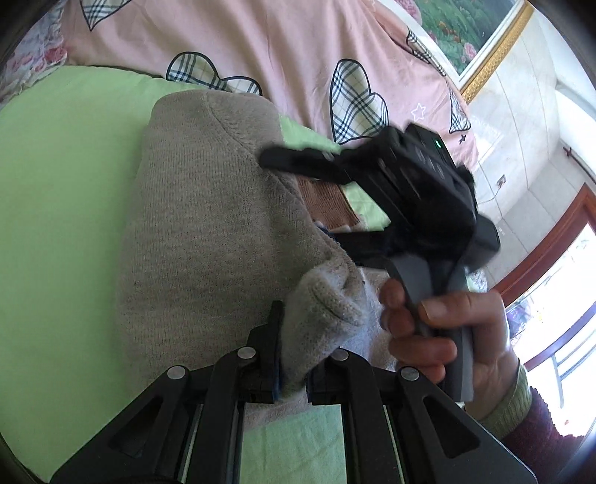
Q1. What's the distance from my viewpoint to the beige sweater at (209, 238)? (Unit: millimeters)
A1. 123 millimeters

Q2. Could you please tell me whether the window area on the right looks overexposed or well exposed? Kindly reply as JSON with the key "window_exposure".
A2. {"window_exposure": "overexposed"}

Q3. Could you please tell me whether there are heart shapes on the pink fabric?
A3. Yes, there are plaid heart shapes on the pink fabric.

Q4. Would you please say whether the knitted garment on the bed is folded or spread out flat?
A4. The knitted garment is folded.

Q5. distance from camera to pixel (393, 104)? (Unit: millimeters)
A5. 445 millimeters

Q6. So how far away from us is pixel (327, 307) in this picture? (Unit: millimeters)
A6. 81 millimeters

